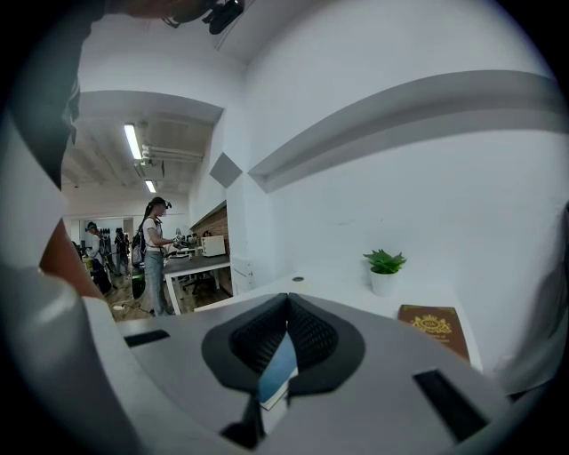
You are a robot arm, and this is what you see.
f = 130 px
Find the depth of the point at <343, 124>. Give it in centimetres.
48.2
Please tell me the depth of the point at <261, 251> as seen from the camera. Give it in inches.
37.5
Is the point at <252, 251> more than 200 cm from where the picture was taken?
No
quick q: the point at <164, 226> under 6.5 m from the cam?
Yes
